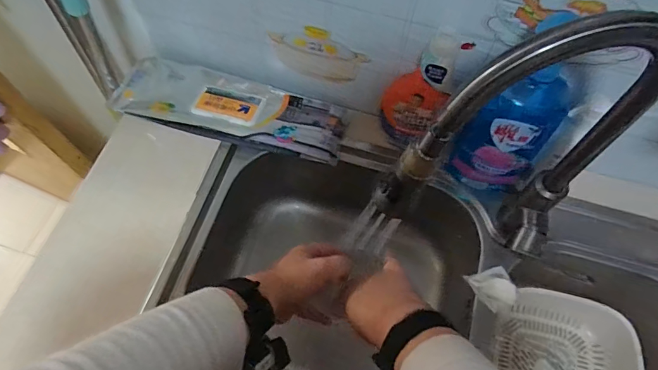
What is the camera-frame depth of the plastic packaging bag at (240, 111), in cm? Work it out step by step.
Edges: (123, 81), (341, 134)
Real span across the view ≈ 34.5 cm
Span in the image = √((341 - 123)² + (134 - 81)²) = 224 px
Focal length ≈ 430 px
Depth = focal length × real span / span in the image = 430 × 34.5 / 224 = 66.2 cm
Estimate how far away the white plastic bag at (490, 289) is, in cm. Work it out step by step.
Edges: (483, 271), (509, 307)
Real span across the view ≈ 6.0 cm
Span in the image = √((509 - 483)² + (307 - 271)²) = 44 px
Depth = focal length × real span / span in the image = 430 × 6.0 / 44 = 58.6 cm
